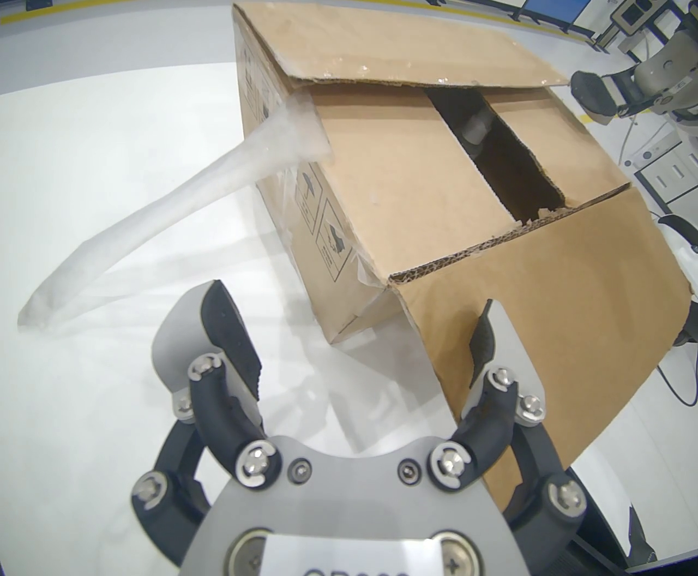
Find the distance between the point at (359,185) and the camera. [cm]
14.1 cm from the camera.

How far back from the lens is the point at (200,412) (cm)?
The camera is 7.2 cm from the point at (200,412).

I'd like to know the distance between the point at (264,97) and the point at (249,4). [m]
Roughly 0.071 m.

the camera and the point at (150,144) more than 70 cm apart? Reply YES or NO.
NO

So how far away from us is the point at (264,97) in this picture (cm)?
I'd say 17.7 cm.

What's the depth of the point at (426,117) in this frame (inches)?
The depth is 7.2 in.

